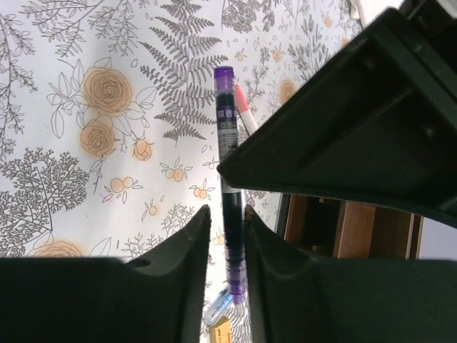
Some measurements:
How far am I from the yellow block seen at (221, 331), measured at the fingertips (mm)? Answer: 227 mm from the fingertips.
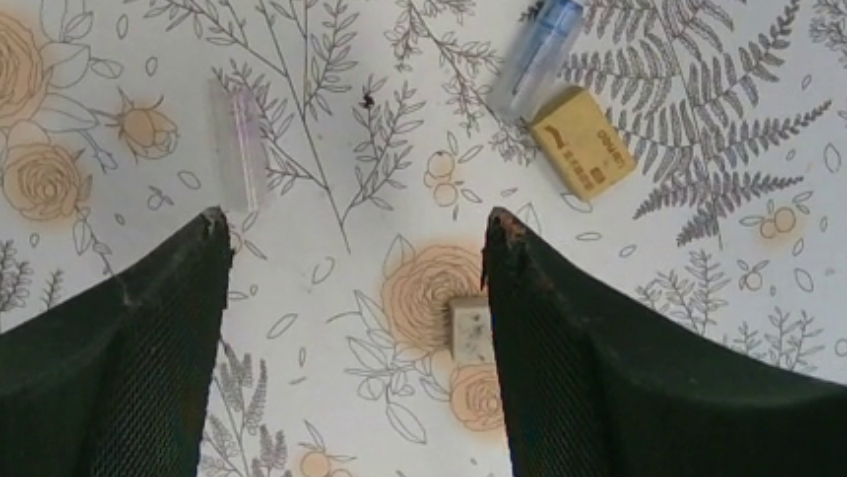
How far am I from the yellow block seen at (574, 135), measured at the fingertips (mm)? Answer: 124 mm from the fingertips.
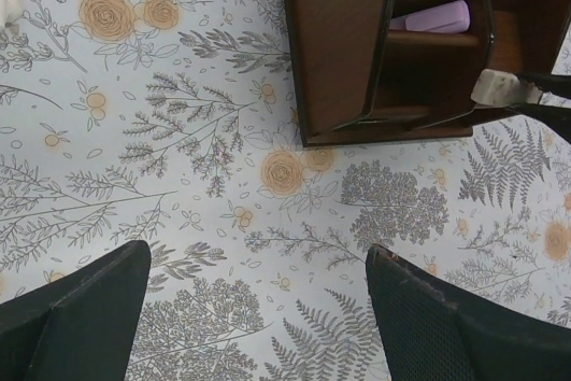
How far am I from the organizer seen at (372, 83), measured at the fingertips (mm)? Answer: 179 mm from the fingertips.
